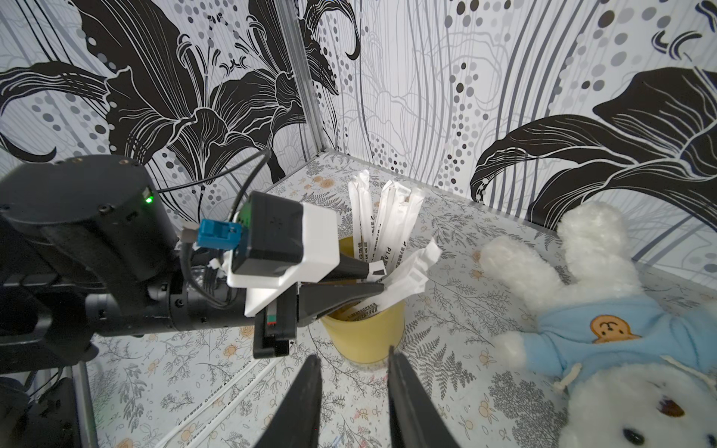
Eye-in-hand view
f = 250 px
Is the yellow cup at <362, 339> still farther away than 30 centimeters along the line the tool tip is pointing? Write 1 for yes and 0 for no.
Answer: 0
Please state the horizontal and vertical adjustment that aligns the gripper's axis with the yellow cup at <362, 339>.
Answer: right: 0.7 centimeters, down: 14.7 centimeters
